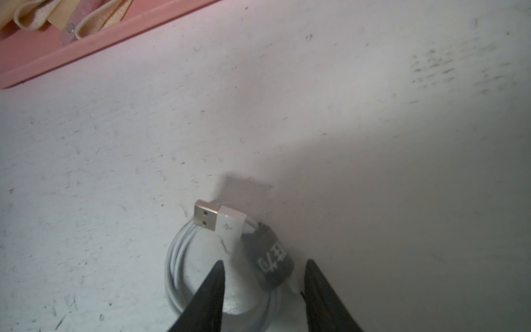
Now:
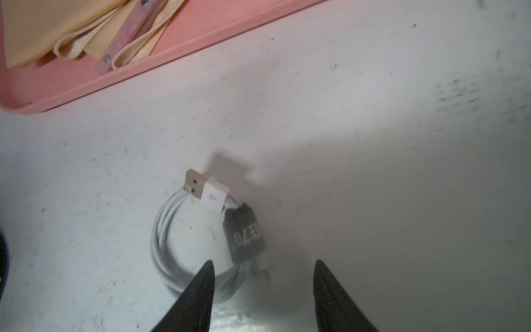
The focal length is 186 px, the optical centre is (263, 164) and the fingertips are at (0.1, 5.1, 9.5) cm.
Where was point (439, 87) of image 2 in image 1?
[415, 57]
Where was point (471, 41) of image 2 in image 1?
[449, 8]
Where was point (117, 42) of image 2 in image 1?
[81, 10]
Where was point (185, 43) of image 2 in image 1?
[154, 11]
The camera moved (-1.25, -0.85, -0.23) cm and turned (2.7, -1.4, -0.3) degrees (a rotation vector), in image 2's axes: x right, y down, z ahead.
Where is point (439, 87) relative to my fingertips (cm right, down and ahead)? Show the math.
Same point in image 1: (415, 57)
Lens distortion: small, but non-square pixels can throw off triangulation
Depth ≈ 10.1 cm
Right of the camera ≈ 9.6 cm
Down from the camera ≈ -3.9 cm
Offset = (right, down, depth) - fingertips = (9.6, -3.9, 10.1) - (0.1, 5.1, 9.5) = (9.5, -9.0, 0.6) cm
Between the fingers? no
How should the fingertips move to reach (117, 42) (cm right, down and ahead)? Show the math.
Same point in image 1: (81, 10)
Lens distortion: small
Corrected for the turn = (81, 10) rotated by (-2.7, 1.4, 0.3) degrees = (97, 27)
Disparity in x = 97 - 117 = -20 px
Pixels from centre = 97 - 263 = -166 px
Depth = (focal length * move right - pixels from centre * move ahead) / disparity = (186 * (-1.25) - (-166) * (-0.23)) / (-20) = (-232.5 - 38.18) / (-20) = -270.68 / (-20) = 13.5 cm
Right of the camera ≈ -10.7 cm
Down from the camera ≈ -8.2 cm
Offset = (right, down, depth) - fingertips = (-10.7, -8.2, 13.5) - (0.1, 5.1, 9.5) = (-10.8, -13.3, 4.0) cm
Between the fingers? no
